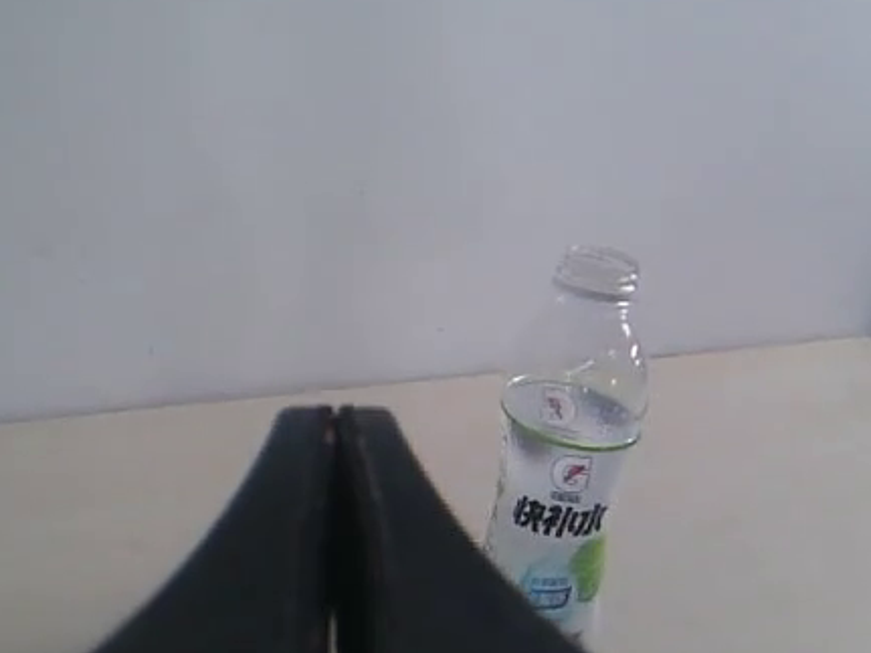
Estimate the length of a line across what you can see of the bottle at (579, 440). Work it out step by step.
Physical size ≈ 5.8 cm
Edges: (503, 422), (625, 452)
Apparent size = √((625 − 503)² + (452 − 422)²) = 126 px
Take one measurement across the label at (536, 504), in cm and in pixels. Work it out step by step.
Physical size ≈ 5.3 cm
Edges: (497, 497), (606, 519)
Apparent size = √((606 − 497)² + (519 − 497)²) = 111 px
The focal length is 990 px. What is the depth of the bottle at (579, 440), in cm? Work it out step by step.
Depth = focal length × physical size ÷ apparent size = 990 × 5.8 ÷ 126 = 45.6 cm
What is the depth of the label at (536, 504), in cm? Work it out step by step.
Depth = focal length × physical size ÷ apparent size = 990 × 5.3 ÷ 111 = 47.3 cm
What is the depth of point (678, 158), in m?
0.834
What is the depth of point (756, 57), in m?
0.817
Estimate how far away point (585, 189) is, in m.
0.813
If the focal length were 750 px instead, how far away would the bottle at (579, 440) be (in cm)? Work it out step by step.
Depth = focal length × physical size ÷ apparent size = 750 × 5.8 ÷ 126 = 34.5 cm
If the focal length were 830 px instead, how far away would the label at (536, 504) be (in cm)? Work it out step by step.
Depth = focal length × physical size ÷ apparent size = 830 × 5.3 ÷ 111 = 39.6 cm
